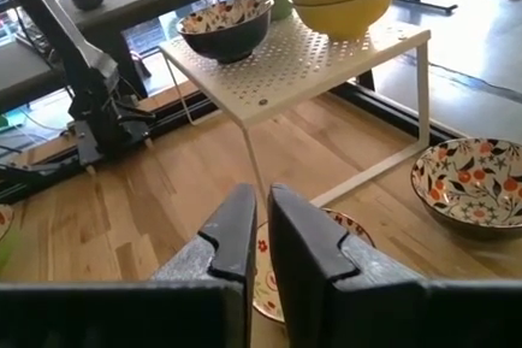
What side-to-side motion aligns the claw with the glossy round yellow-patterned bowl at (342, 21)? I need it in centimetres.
Right 11.1 centimetres
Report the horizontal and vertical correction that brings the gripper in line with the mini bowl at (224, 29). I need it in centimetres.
Left 1.4 centimetres, up 1.0 centimetres
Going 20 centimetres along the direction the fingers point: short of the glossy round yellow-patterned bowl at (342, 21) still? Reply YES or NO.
YES
